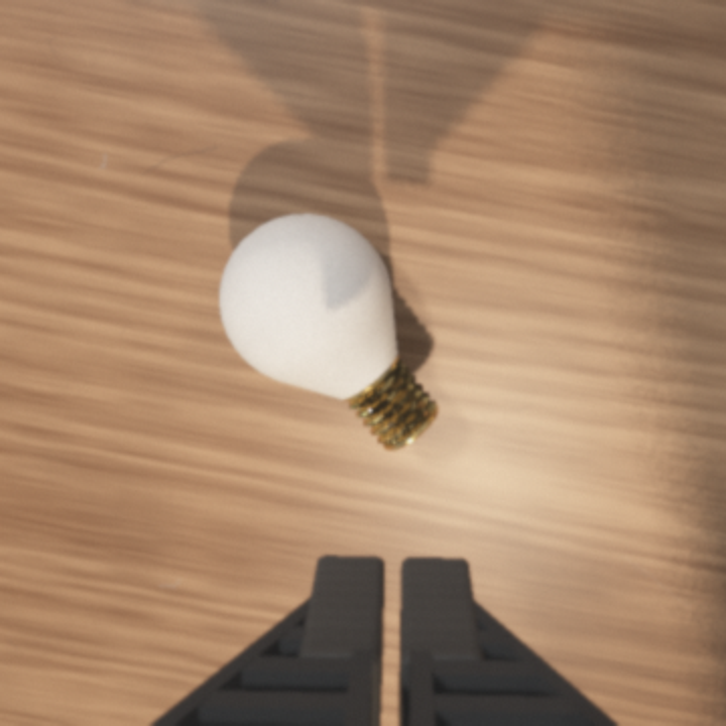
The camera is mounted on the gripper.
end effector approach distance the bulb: 57 mm.
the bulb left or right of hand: Left.
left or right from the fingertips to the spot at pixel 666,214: Right.
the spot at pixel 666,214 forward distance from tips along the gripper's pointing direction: 89 mm.
